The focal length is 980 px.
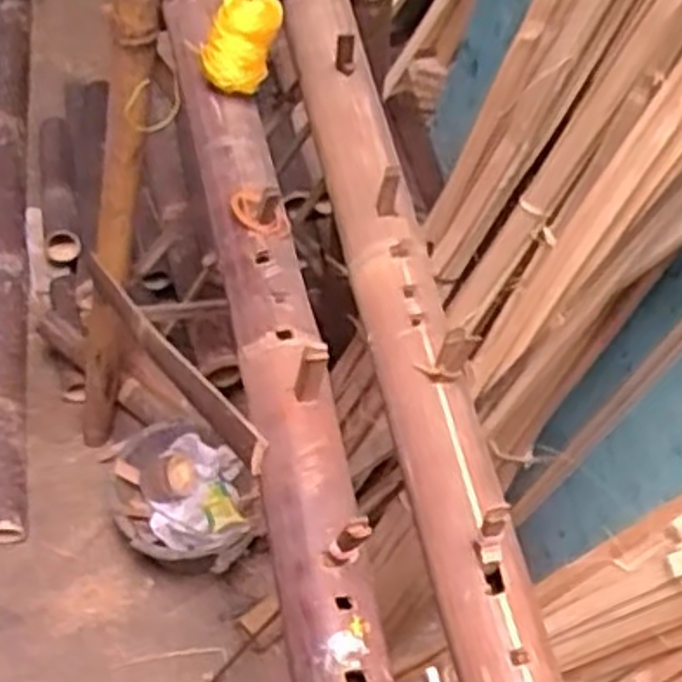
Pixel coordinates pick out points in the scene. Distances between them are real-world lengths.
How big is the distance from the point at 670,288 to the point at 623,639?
0.455 metres

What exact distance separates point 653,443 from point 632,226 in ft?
1.408

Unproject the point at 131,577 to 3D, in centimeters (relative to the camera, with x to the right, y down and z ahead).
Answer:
(-34.7, 39.0, 155.1)

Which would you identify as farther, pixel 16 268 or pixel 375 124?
pixel 16 268

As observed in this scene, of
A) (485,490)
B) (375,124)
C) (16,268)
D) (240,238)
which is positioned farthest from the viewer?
(16,268)

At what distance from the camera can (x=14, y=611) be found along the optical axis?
1.465 m

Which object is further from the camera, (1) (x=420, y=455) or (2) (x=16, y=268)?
(2) (x=16, y=268)

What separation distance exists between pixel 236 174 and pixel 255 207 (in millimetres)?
40

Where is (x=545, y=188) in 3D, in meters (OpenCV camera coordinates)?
(0.209, -0.154, 1.126)

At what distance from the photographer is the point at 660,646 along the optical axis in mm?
815

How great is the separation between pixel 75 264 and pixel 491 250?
0.885 metres

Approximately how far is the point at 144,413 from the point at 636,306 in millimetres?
849

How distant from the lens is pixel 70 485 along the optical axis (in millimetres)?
1647

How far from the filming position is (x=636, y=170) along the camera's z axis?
869 mm

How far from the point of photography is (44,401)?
1738mm

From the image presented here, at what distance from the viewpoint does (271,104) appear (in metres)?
1.286

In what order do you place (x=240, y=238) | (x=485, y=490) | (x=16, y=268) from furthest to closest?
1. (x=16, y=268)
2. (x=240, y=238)
3. (x=485, y=490)

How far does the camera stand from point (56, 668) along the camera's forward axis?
1.428m

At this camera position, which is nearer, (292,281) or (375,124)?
(292,281)

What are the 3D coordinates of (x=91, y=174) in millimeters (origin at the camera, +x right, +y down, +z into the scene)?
(-480, -313, 1879)

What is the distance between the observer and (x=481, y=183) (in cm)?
114.3

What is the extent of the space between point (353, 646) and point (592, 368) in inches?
25.89

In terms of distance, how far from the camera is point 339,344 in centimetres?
155.8
